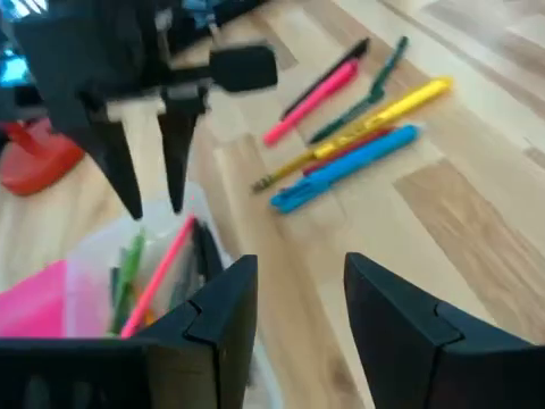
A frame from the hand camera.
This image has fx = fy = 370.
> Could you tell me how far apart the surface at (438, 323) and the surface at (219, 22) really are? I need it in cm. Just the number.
62.9
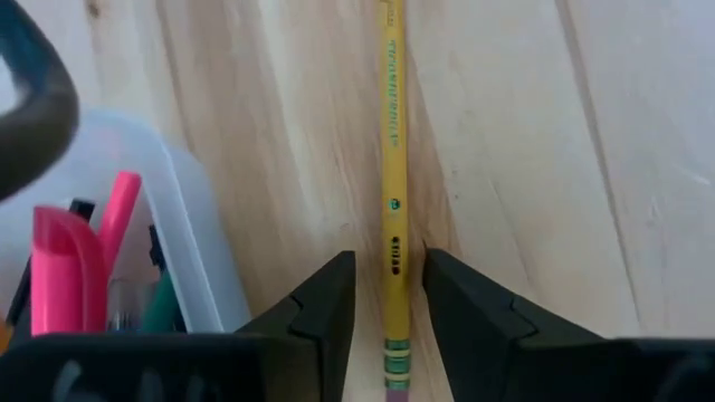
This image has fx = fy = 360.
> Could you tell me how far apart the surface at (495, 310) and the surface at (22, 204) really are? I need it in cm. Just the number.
13.3
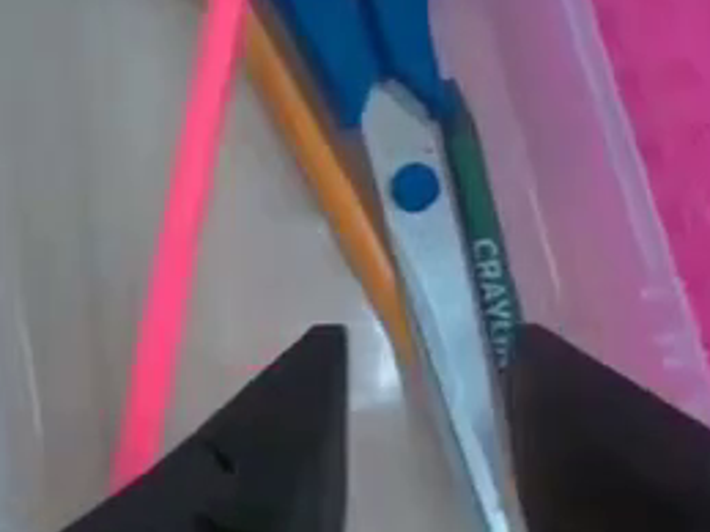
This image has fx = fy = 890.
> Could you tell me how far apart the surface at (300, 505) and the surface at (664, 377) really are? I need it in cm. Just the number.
12.2
